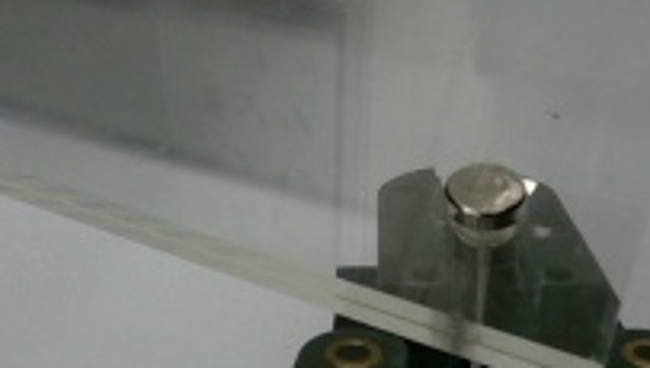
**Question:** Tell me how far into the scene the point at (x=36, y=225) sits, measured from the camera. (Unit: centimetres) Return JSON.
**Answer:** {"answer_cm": 17.1}

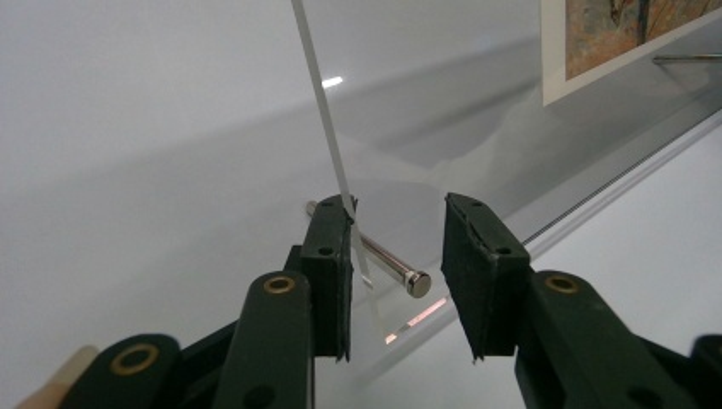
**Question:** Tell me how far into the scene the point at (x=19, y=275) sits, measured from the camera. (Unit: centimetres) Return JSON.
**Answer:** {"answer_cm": 12.3}

